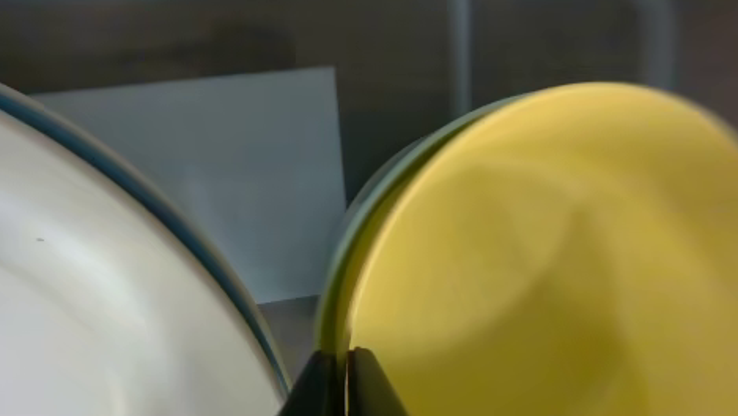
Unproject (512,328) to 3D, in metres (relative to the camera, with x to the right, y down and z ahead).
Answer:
(0.040, 0.033, 0.145)

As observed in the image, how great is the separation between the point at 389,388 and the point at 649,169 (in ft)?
0.309

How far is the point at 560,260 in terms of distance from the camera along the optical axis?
0.145 meters

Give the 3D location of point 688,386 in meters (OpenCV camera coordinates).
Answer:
(0.084, 0.047, 0.139)

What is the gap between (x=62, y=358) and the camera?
132 mm

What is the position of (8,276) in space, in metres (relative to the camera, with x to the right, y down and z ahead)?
(-0.090, 0.017, 0.123)

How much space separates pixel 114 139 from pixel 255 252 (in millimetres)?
53

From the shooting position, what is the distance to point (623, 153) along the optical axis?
13.0cm

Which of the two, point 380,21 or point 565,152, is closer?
point 565,152

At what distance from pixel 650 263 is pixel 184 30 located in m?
0.145

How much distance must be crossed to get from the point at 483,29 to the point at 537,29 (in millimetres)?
19

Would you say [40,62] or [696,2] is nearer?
[40,62]

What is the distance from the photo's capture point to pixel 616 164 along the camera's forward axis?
0.132 metres

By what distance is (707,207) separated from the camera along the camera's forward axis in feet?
0.437

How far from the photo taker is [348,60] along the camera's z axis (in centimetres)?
15.6

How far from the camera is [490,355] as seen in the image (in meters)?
0.143

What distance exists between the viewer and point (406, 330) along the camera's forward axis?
0.134 metres

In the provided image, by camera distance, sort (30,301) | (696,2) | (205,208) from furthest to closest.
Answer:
(696,2), (205,208), (30,301)

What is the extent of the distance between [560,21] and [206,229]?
134mm

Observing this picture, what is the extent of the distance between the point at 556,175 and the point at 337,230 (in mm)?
68

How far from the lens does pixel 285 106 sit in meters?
0.154

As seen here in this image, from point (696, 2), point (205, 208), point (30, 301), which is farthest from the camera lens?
point (696, 2)

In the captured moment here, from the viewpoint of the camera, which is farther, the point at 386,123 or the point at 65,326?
the point at 386,123
